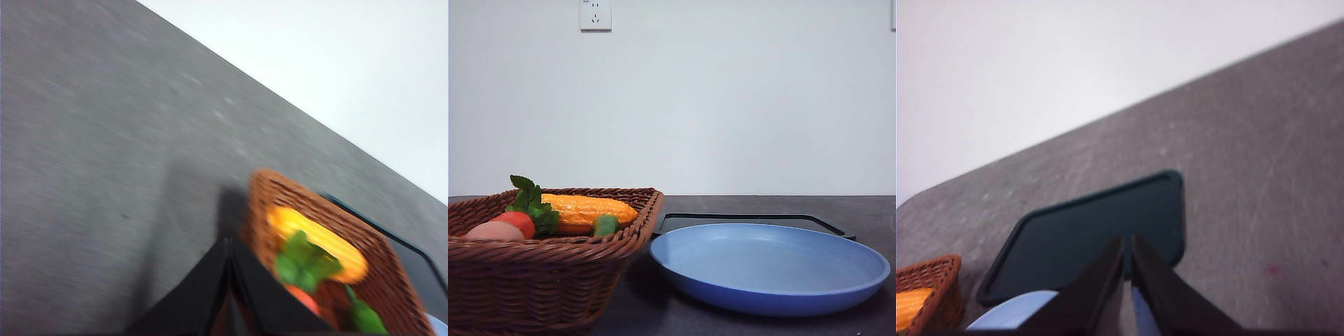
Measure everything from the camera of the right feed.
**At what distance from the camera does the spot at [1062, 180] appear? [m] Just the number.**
0.57

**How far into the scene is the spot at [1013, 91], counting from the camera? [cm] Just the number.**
76

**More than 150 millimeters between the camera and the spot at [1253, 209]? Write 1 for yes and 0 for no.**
1

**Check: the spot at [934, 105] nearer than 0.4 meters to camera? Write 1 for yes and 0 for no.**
0

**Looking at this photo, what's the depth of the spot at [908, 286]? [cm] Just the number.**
41

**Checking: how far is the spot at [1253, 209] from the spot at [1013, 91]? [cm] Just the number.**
64

